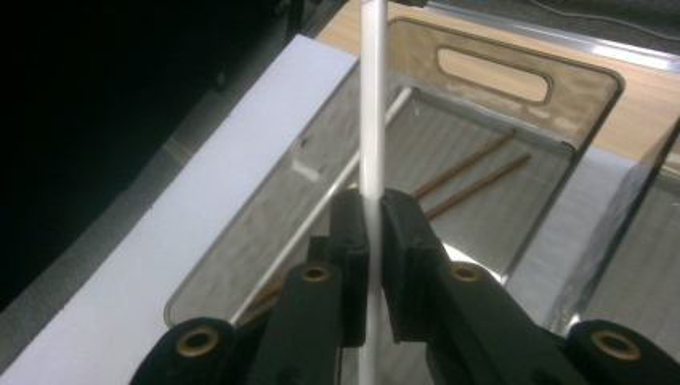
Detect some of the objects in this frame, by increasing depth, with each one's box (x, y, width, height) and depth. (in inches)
- transparent gray plastic tray: [577, 140, 103, 221]; 8.2 in
- brown wooden chopstick: [425, 154, 106, 66]; 10.3 in
- brown wooden chopstick: [412, 128, 104, 71]; 10.6 in
- brown wooden chopstick: [247, 279, 37, 31]; 10.7 in
- transparent gray plastic tray: [165, 19, 457, 305]; 11.5 in
- white paper sheet: [0, 37, 356, 348]; 12.3 in

